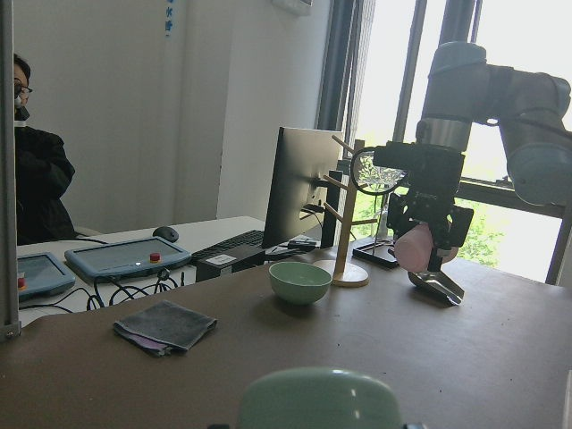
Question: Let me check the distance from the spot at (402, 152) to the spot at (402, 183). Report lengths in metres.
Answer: 0.054 m.

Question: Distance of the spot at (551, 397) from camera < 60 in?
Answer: Yes.

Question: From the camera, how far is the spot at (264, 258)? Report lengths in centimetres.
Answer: 128.7 cm.

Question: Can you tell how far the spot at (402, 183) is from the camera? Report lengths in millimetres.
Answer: 633 mm.

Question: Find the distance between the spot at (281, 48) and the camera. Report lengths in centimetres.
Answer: 265.3 cm.

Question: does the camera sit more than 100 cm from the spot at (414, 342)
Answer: No.

